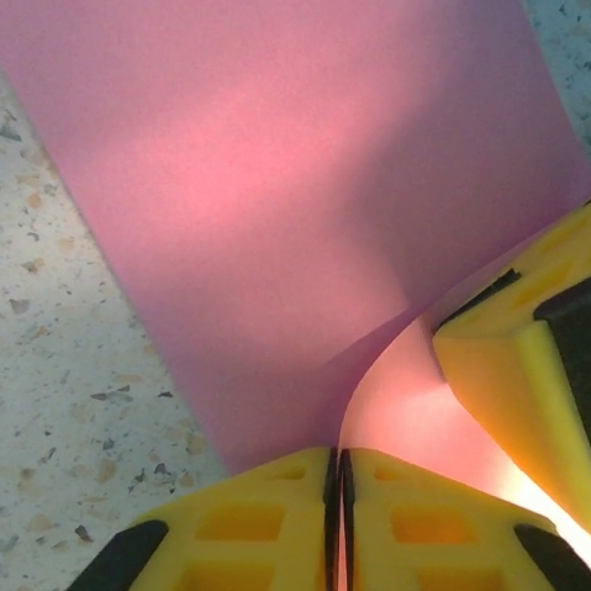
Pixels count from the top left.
the pink paper at pixel (288, 172) horizontal offset from tool tip ... left: 1.0 centimeters
the pink paper at pixel (288, 172) vertical alignment error from the gripper axis, hand camera ... up: 5.2 centimeters
gripper approach offset of the pink paper at pixel (288, 172) ... 2.4 centimeters
